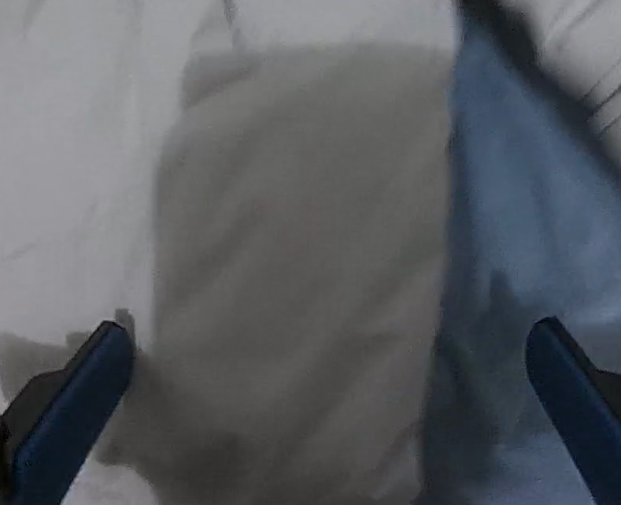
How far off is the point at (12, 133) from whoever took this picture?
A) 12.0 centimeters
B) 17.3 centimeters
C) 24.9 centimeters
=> A
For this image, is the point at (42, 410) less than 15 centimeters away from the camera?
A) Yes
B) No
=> A
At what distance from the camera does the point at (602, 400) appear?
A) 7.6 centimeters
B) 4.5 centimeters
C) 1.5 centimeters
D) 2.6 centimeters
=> A
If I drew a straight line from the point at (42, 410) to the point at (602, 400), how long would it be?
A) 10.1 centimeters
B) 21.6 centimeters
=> A
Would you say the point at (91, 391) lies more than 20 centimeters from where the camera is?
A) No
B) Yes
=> A
